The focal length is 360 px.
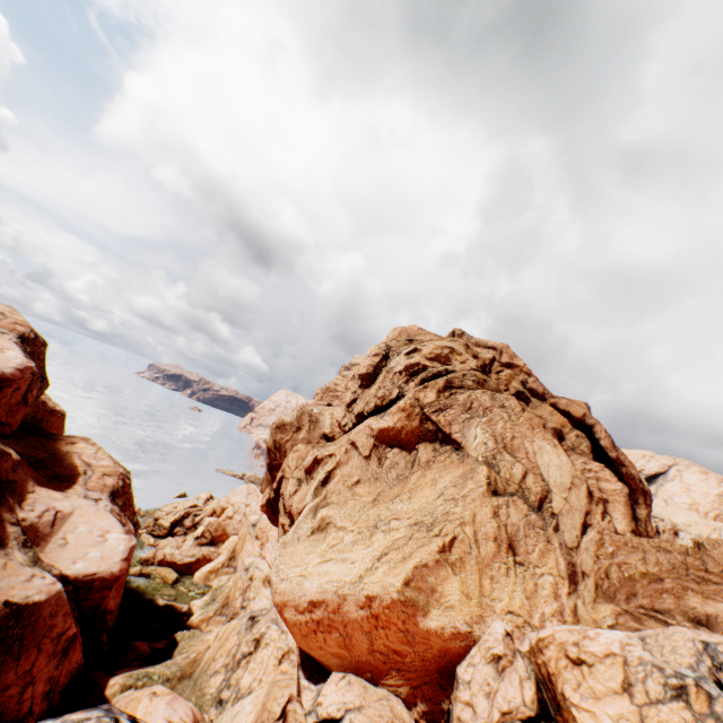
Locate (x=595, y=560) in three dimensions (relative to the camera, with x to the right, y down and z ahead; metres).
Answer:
(14.98, 12.75, 23.11)

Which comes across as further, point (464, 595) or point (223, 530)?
point (223, 530)

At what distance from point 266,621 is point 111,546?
11.6 metres

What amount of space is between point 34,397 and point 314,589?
29334mm

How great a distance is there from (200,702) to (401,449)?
18.2 metres

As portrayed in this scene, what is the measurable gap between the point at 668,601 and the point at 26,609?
32.1 meters

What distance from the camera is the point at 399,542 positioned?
20953 millimetres

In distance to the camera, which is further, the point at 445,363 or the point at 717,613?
the point at 445,363

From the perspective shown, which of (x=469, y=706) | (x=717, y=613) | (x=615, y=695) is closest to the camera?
(x=615, y=695)

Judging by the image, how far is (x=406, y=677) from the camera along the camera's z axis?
18.4m

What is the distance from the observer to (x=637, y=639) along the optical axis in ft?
51.5

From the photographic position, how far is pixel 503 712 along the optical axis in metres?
15.1

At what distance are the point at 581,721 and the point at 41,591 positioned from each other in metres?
25.0

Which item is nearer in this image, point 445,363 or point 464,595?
point 464,595

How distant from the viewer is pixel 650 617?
18.5 meters

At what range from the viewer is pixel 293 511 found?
26.5m

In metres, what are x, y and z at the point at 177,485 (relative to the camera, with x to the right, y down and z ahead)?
(-39.26, 26.46, 77.31)

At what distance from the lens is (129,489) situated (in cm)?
3106

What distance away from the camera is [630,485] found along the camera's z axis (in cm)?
3278

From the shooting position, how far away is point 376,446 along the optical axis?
88.7ft

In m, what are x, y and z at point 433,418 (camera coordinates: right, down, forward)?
(5.40, 4.30, 27.22)

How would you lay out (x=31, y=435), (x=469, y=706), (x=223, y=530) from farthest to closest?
(x=223, y=530)
(x=31, y=435)
(x=469, y=706)

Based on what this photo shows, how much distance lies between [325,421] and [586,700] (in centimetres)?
3033
